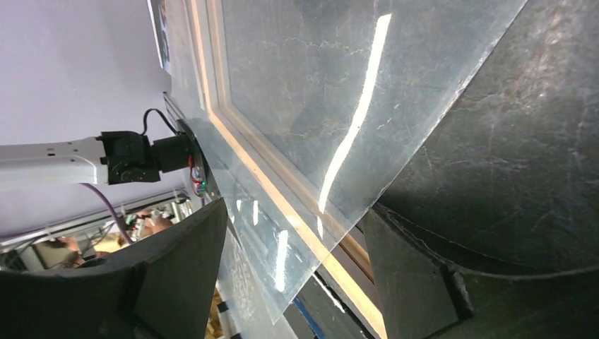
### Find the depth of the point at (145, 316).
around 7.0 cm

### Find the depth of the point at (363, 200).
around 15.4 cm

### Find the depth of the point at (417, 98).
around 10.9 cm

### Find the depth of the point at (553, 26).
around 7.1 cm

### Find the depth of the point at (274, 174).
around 24.9 cm

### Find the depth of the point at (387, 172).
around 13.4 cm

